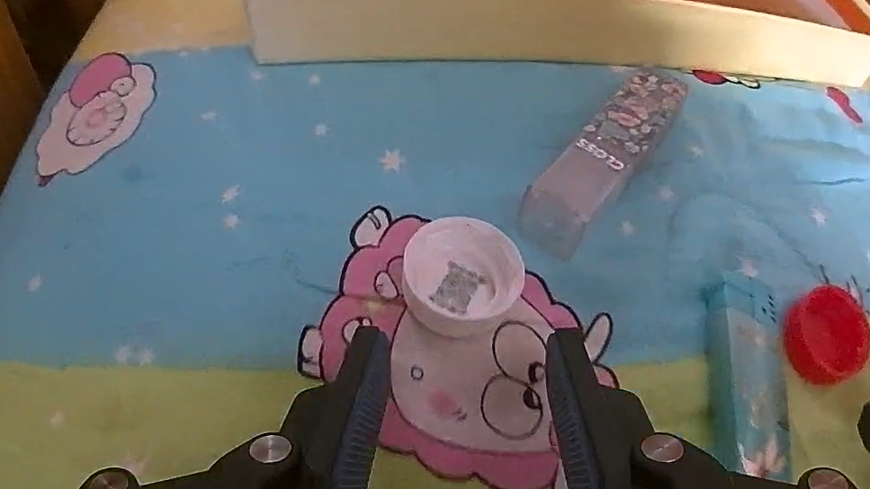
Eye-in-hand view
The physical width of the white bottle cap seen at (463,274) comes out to 0.031 meters.
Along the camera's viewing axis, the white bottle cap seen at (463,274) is 0.145 meters out.
